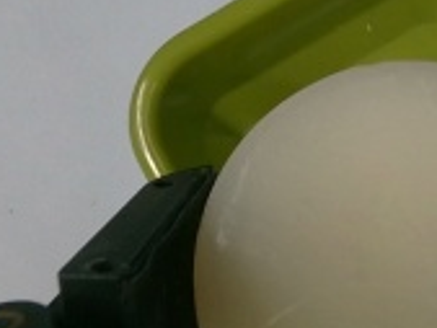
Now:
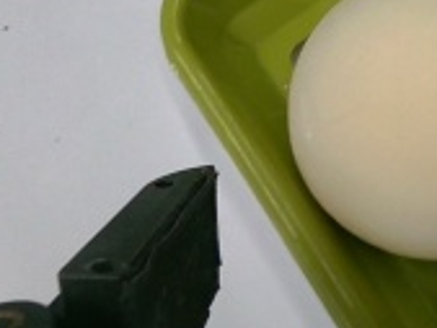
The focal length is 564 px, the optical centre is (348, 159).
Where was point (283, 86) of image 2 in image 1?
hidden
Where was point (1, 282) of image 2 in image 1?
out of view
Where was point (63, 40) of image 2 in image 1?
[25, 92]
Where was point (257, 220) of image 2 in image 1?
out of view
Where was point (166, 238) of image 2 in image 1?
on the gripper
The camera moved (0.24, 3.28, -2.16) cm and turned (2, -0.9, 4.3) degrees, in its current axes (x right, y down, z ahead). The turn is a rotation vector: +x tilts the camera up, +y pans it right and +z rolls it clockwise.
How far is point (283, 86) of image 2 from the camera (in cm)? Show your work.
Same point in image 1: hidden, so can't triangulate
Estimated depth ≈ 16.4 cm
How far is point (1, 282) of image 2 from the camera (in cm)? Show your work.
Same point in image 1: out of view, so can't triangulate
Estimated depth ≈ 17.2 cm
